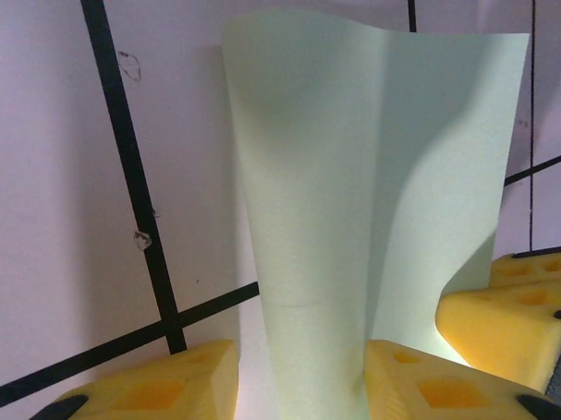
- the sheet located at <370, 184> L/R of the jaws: Right
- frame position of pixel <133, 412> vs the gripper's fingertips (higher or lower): Lower
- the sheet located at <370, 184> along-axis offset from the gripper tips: 28 mm
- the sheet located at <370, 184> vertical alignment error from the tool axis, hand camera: Up: 37 mm
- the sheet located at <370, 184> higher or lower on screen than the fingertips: Higher
